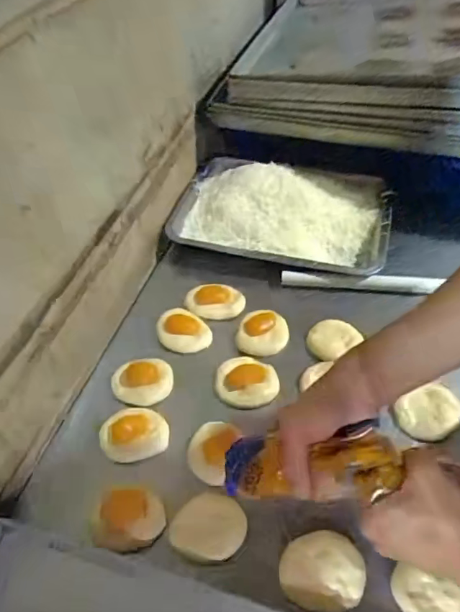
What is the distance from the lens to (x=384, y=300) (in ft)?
2.286

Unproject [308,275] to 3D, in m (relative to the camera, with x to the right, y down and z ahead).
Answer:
(0.117, -0.047, 0.703)

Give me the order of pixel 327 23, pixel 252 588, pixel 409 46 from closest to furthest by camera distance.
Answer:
pixel 252 588 → pixel 409 46 → pixel 327 23

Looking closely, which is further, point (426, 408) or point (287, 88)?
point (287, 88)

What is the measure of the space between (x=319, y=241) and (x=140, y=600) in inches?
21.19

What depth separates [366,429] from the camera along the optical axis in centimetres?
41.0

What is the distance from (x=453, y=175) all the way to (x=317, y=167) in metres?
0.229

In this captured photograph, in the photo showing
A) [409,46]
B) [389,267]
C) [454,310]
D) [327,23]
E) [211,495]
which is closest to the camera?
[454,310]

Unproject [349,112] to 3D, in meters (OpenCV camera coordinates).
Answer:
(0.190, -0.309, 0.748)

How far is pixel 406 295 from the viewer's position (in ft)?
2.270

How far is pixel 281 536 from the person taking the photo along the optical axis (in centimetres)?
48.0

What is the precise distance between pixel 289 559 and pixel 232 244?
458 mm

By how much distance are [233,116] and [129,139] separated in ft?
0.823

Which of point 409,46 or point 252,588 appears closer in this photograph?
point 252,588

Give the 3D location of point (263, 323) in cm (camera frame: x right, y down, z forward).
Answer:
(4.7, 2.5, 65.0)

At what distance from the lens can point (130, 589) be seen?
1.526ft

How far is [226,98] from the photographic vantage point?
2.600ft

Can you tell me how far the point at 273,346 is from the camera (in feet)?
2.098

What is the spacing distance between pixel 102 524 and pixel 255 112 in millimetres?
664

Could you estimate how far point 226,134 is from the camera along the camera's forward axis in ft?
2.797

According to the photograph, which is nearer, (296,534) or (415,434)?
(296,534)

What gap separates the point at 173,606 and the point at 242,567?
7.8 centimetres

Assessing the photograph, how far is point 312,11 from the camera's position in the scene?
1.017m
